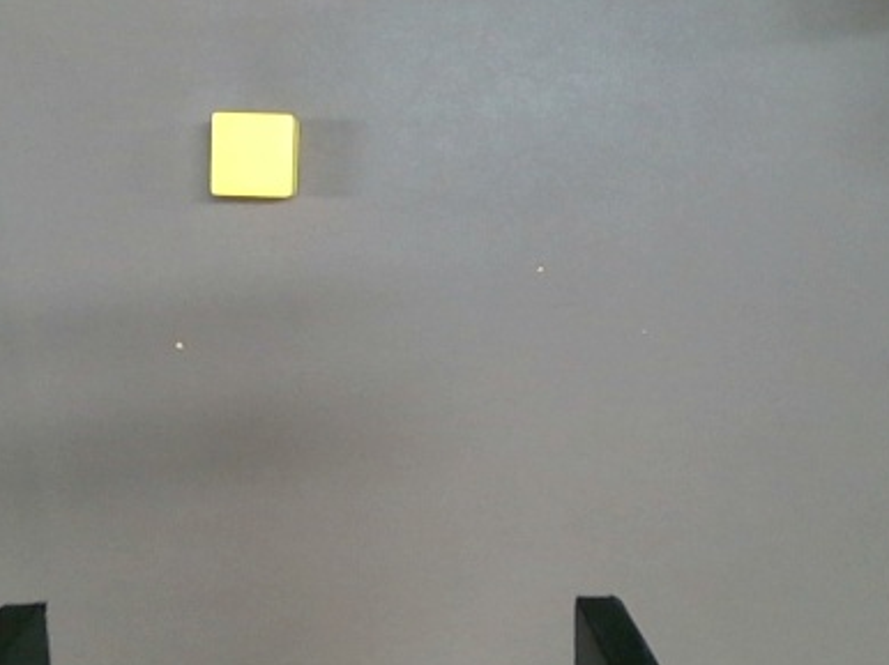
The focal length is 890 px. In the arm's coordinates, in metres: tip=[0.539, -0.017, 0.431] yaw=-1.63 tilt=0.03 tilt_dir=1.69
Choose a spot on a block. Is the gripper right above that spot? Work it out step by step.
Block: pixel (254, 155)
Spot straight below the gripper: (367, 302)
Offset right in the picture ≈ -0.067 m
Offset up in the picture ≈ 0.096 m
Picture right, in the arm's axes = (cos(yaw), sin(yaw)) = (cos(-1.63), sin(-1.63)) = (-0.059, -0.998)
Picture up, in the arm's axes = (-sin(yaw), cos(yaw)) = (0.998, -0.059)
Move = offset right * picture right + offset up * picture up = -0.067 * (-0.059, -0.998) + 0.096 * (0.998, -0.059) = (0.100, 0.061) m
Target = tip + move = (0.539, -0.017) + (0.100, 0.061) = (0.639, 0.044) m
Distance to move = sqrt(0.100^2 + 0.061^2) = 0.117 m
Lined up (within 0.02 m)? 0.117 >= 0.02, so no
